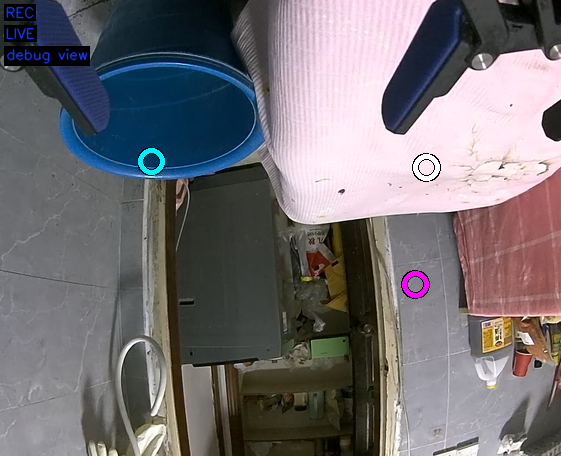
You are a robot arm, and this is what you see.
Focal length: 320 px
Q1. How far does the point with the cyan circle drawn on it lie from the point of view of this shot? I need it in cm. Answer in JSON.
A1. {"estimate_cm": 46.3}

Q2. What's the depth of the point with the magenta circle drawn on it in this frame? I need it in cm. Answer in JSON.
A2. {"estimate_cm": 86.2}

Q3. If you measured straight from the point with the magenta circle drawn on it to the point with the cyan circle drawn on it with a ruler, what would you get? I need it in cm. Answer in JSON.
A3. {"estimate_cm": 76.7}

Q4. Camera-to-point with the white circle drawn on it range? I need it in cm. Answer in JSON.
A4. {"estimate_cm": 32.3}

